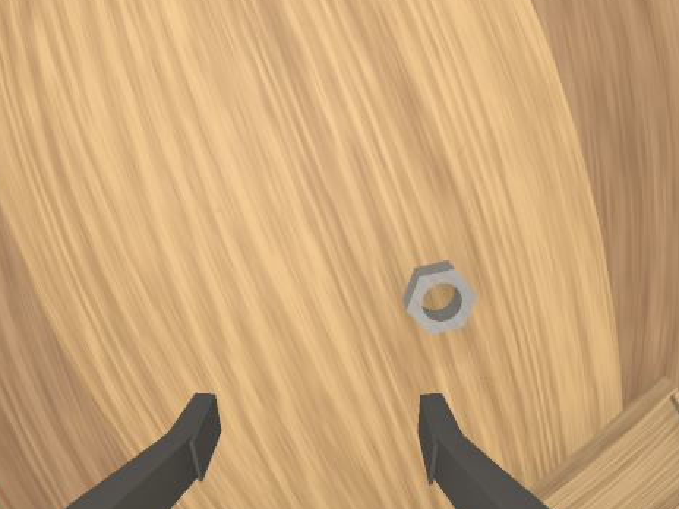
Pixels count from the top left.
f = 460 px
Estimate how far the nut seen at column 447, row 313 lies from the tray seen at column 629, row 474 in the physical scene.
21.9cm

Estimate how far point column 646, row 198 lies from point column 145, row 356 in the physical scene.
31.4cm

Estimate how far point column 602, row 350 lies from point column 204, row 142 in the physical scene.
26.4cm

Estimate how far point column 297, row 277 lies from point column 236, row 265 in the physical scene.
3.4cm

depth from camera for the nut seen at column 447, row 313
23.5cm

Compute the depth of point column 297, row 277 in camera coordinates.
24.1cm

